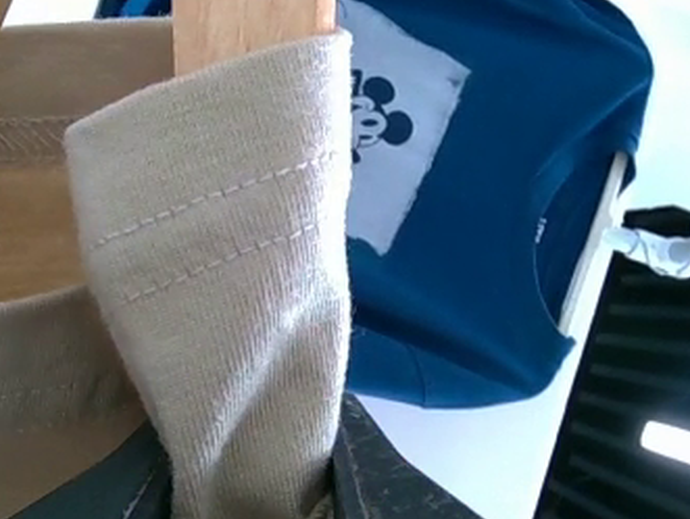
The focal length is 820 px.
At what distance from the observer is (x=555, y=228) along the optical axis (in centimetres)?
69.8

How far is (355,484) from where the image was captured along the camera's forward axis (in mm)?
94

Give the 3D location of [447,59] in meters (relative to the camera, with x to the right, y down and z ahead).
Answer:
(0.082, -0.162, 0.684)

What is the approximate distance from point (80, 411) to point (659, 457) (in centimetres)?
358.5

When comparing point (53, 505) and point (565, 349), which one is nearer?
point (53, 505)

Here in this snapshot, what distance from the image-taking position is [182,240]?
93mm

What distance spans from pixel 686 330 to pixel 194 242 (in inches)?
145.08

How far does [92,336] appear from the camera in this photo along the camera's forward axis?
4.87 inches

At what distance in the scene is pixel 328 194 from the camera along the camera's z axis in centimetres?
9.6

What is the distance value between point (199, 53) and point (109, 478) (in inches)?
2.04

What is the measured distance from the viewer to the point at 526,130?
69.0 cm

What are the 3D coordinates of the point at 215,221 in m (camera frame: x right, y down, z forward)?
(-0.015, -0.004, 0.093)

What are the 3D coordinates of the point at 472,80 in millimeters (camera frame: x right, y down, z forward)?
(103, -146, 689)

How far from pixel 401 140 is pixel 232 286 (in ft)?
1.932

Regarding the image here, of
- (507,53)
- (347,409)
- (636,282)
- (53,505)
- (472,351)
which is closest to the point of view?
(53,505)

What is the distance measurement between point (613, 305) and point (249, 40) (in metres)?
4.182

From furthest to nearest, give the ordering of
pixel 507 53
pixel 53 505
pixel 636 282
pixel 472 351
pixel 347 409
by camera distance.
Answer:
1. pixel 636 282
2. pixel 507 53
3. pixel 472 351
4. pixel 347 409
5. pixel 53 505

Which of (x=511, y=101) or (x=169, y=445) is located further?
(x=511, y=101)

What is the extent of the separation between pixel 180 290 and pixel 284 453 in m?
0.023

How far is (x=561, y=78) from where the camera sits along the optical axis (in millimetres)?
704

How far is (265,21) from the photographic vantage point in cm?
9.5

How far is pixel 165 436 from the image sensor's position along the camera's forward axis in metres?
0.096

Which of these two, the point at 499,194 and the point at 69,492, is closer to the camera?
the point at 69,492
